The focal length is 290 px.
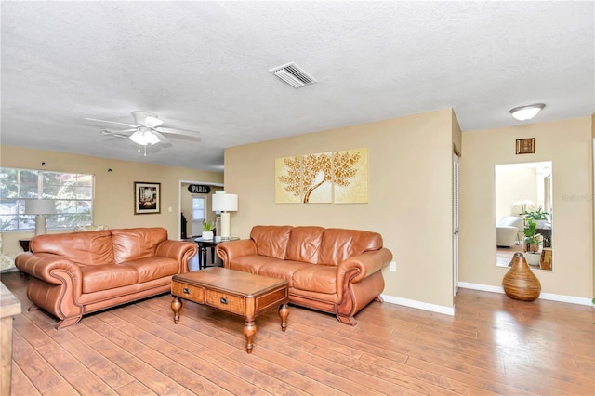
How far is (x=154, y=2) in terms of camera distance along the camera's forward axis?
1.56m

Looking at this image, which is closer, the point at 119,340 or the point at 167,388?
the point at 167,388

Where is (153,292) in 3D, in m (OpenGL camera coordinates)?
(-1.84, -1.21, -3.65)

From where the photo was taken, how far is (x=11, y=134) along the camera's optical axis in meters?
4.36

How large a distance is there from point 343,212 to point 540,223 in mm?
2655

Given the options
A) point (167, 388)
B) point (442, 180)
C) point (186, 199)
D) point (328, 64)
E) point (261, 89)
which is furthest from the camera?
point (186, 199)

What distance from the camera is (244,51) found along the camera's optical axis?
2.06 m

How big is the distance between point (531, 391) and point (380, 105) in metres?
2.75

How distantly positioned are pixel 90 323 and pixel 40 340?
0.43m

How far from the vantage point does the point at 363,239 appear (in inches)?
142

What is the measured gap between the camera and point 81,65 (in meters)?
2.26

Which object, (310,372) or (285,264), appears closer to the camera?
(310,372)

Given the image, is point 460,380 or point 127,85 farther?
point 127,85

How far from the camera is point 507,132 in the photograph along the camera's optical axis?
4.04m

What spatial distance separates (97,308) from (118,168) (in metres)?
4.57

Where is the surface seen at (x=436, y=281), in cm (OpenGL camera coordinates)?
(164, -98, -337)

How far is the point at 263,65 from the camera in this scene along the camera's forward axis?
7.48 feet

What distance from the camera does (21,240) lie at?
520cm

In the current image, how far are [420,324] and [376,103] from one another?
2394 millimetres

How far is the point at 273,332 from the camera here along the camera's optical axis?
9.00ft

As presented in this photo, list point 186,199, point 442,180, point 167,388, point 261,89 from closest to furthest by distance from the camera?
1. point 167,388
2. point 261,89
3. point 442,180
4. point 186,199

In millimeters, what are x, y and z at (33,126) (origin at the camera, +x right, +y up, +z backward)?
(-3685, 991, -3973)

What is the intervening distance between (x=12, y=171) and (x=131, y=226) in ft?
7.86
